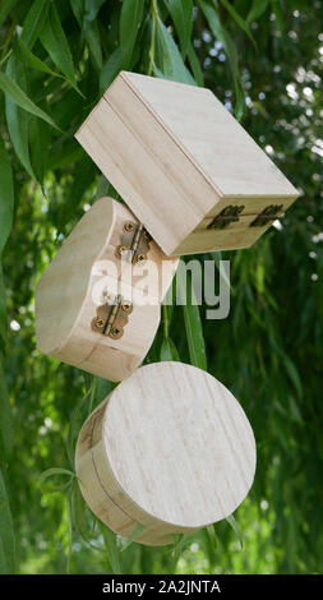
(1) Depth to the round wooden box @ (165, 453), please. Round it.
Solution: Roughly 55 cm
(2) Depth to the narrow green leaf @ (18, 119), please. Round it.
Solution: Roughly 62 cm
(3) At what distance from the camera does the wooden box @ (183, 166) appear? Round it.
Solution: Roughly 53 cm
(4) Measure the round wooden box @ (165, 453) to the wooden box @ (183, 166), straight line. Round it.
Solution: Roughly 12 cm
